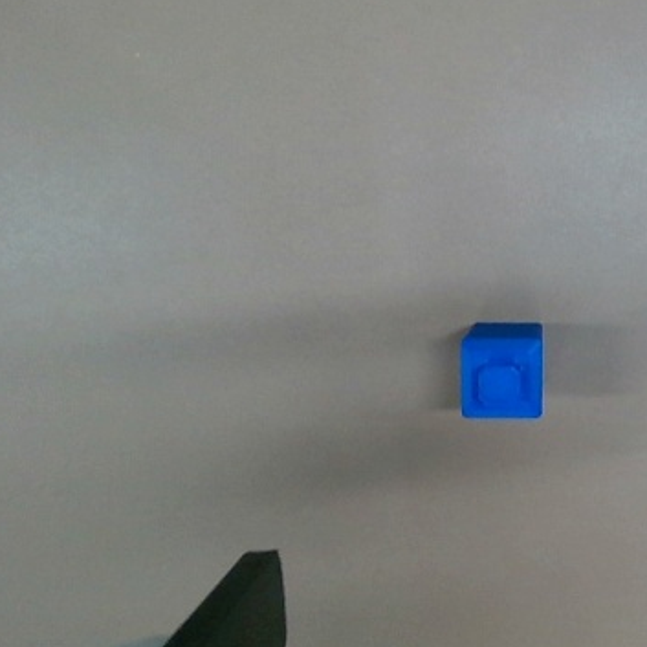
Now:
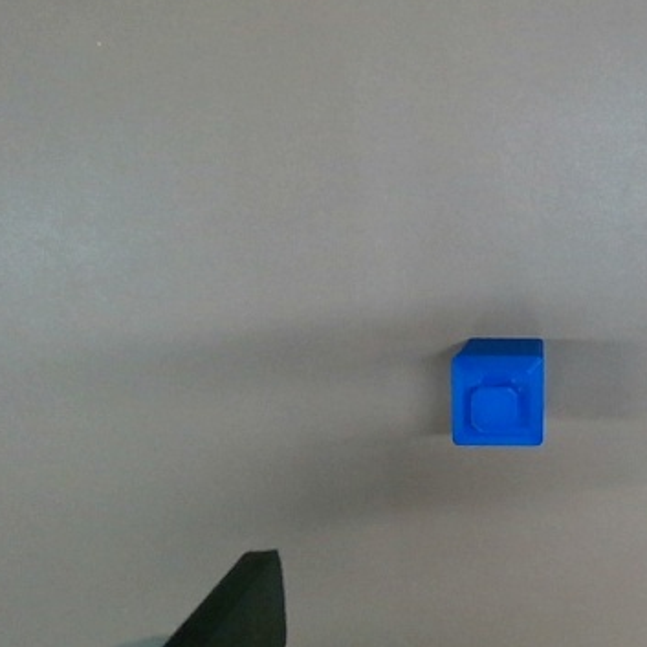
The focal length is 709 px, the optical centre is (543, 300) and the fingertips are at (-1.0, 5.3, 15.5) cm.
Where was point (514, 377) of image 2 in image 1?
[516, 357]
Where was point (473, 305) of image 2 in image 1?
[479, 292]
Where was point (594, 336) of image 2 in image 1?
[588, 320]
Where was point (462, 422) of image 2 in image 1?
[470, 397]
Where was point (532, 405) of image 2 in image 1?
[532, 383]
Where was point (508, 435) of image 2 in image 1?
[511, 408]
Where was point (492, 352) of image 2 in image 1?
[496, 335]
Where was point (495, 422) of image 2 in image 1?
[500, 397]
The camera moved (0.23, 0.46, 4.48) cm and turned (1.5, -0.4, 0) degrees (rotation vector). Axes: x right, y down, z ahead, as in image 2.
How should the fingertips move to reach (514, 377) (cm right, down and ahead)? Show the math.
Same point in image 1: (516, 357)
Lens distortion: small
With the camera's turn undone = (516, 357) rotated by (-1.5, 0.4, 0) degrees = (521, 376)
Disparity in x = 521 − 514 = 7 px, too small to triangulate
Depth ≈ 34.7 cm
Right of the camera = (x − centre x) × depth ÷ focal length = (514 − 543) × 34.7 ÷ 709 = -1.4 cm
Down from the camera = (y − centre y) × depth ÷ focal length = (377 − 300) × 34.7 ÷ 709 = 3.8 cm
From the fingertips = (right, down, depth) − fingertips = (-1.4, 3.8, 34.7) − (-1.0, 5.3, 15.5) = (-0.4, -1.5, 19.2) cm
Is that point where the fingertips would close? no
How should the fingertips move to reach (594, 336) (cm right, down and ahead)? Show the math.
Same point in image 1: (588, 320)
Lens distortion: small
With the camera's turn undone = (588, 320) rotated by (-1.5, 0.4, 0) degrees = (593, 339)
Disparity in y = 339 − 336 = 3 px, too small to triangulate
Depth ≈ 41.9 cm
Right of the camera = (x − centre x) × depth ÷ focal length = (594 − 543) × 41.9 ÷ 709 = 3.0 cm
Down from the camera = (y − centre y) × depth ÷ focal length = (336 − 300) × 41.9 ÷ 709 = 2.1 cm
From the fingertips = (right, down, depth) − fingertips = (3.0, 2.1, 41.9) − (-1.0, 5.3, 15.5) = (4.0, -3.2, 26.4) cm
Is that point where the fingertips would close? no
